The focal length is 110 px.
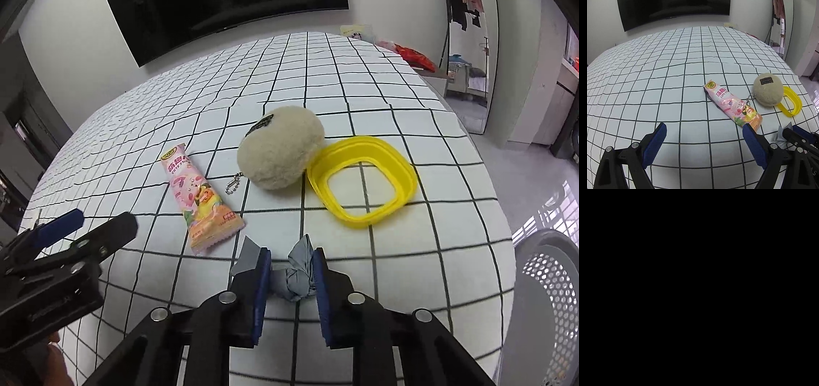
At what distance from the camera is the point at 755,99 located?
196 mm

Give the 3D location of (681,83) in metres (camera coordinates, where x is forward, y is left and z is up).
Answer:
(0.227, 0.047, 0.024)

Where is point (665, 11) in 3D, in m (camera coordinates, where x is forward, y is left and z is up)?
(0.889, 0.447, 0.976)

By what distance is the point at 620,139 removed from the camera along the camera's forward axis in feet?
0.467

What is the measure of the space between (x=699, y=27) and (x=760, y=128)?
1.921 feet

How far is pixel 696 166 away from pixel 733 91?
15.6cm

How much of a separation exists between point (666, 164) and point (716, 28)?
61.5cm

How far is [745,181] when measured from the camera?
104mm

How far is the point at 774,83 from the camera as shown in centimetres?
15.8

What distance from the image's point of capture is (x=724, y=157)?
13.2 cm

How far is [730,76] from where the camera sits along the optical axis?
0.239 meters

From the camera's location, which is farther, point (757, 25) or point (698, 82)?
point (757, 25)

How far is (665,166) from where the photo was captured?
4.83 inches

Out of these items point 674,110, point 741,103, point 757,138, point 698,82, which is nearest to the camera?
point 757,138

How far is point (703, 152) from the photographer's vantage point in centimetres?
13.9

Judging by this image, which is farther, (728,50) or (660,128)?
(728,50)

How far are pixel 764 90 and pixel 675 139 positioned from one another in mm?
172

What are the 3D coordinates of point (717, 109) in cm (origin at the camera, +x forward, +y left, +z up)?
(18.5, -2.7, -2.6)

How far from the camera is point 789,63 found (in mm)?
1213

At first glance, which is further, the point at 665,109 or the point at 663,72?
the point at 663,72

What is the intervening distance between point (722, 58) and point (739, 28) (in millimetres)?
1250

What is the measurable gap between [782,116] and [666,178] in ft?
0.783

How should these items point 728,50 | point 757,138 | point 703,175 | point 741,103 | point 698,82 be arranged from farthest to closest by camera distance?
point 728,50, point 698,82, point 741,103, point 703,175, point 757,138
